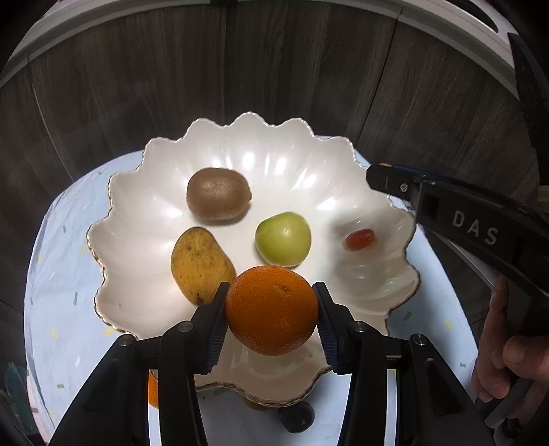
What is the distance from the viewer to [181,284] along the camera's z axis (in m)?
0.15

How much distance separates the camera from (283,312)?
84mm

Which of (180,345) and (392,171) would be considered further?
(392,171)

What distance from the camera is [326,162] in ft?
0.77

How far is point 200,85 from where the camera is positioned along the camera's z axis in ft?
1.33

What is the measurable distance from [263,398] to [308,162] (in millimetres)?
238

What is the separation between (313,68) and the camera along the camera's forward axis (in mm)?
303

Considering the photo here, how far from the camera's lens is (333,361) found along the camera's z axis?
6.7 cm

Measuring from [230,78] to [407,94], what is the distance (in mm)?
419

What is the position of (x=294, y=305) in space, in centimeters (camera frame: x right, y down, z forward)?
(1.0, 3.1, 8.7)

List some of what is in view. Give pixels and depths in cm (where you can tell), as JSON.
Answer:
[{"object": "brown kiwi", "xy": [219, 199], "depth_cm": 18.3}, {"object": "dark fruit", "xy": [297, 417]}, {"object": "yellow mango", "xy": [201, 266], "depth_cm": 14.8}, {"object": "white scalloped bowl", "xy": [240, 118], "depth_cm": 23.1}, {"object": "orange", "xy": [272, 310], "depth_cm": 8.3}, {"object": "green round fruit", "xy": [283, 238], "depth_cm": 16.2}]

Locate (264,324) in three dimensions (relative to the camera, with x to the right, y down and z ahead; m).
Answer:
(-0.003, 0.038, 0.081)

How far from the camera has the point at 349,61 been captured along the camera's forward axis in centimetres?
25.3

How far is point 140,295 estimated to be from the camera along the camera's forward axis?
0.452 feet

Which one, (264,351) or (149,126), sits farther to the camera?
(149,126)

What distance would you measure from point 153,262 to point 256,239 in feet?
0.32

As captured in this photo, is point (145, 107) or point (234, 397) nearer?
point (234, 397)

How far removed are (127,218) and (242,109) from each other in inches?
17.57
